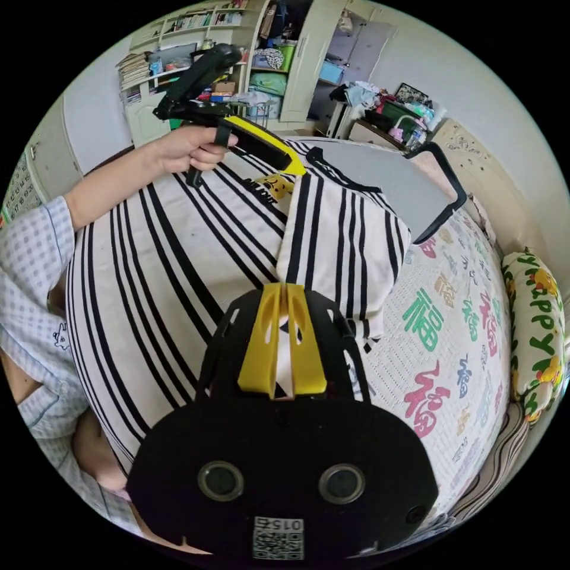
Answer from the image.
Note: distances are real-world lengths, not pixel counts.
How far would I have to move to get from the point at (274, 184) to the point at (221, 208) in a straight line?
4.0 in.
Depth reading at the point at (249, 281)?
7.2 in.
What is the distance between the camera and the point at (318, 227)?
8.4 in.
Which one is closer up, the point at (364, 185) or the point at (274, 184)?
The point at (274, 184).
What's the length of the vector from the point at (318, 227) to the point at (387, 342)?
7.1 in.
